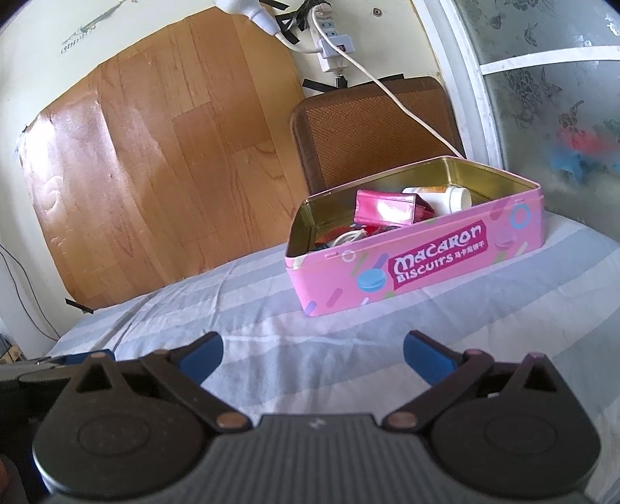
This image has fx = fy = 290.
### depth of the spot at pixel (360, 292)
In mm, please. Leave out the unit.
286

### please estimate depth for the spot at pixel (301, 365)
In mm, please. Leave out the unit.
240

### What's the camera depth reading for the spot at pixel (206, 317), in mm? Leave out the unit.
384

